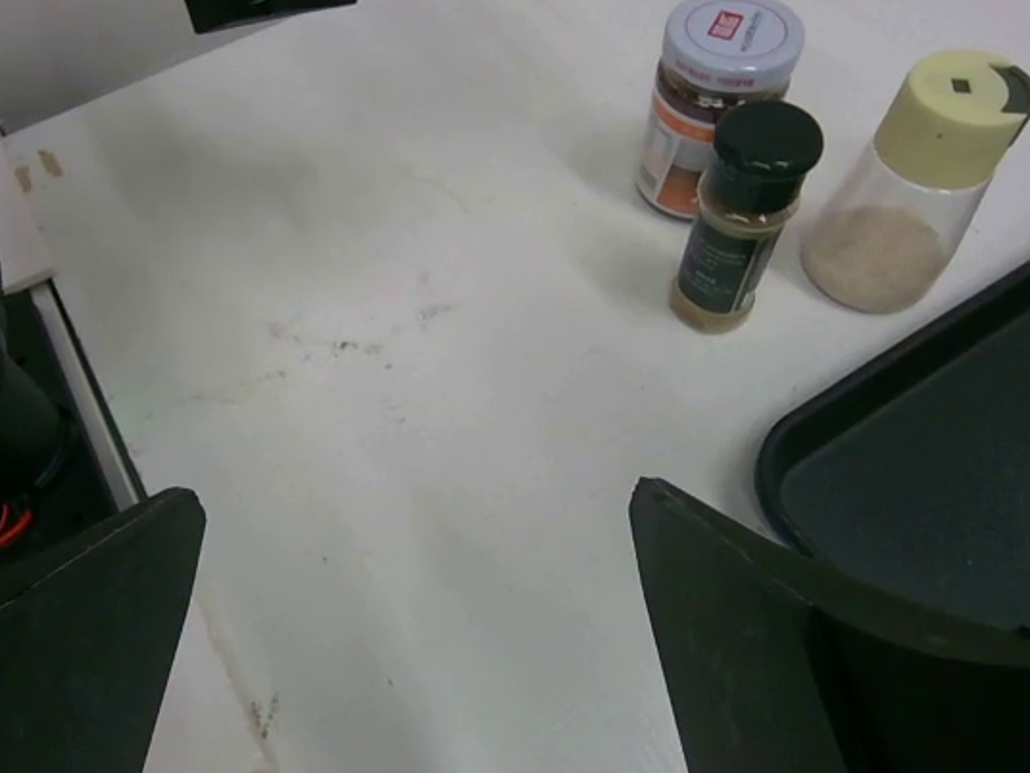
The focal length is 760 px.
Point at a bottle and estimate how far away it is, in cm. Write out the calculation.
Position in the image: (886, 237)
Endpoints: (869, 148), (973, 213)
Apparent size = √((973 − 869)² + (213 − 148)²) = 123 px
True size ≈ 5.2 cm
Distance from the camera = focal length × true size ÷ apparent size = 760 × 5.2 ÷ 123 = 32.1 cm
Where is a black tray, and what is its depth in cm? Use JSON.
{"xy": [907, 477], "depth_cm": 32.2}
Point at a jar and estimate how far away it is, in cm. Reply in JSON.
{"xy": [733, 45], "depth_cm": 33.4}
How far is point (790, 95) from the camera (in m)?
0.46
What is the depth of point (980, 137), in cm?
28.5
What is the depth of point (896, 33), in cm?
47.9
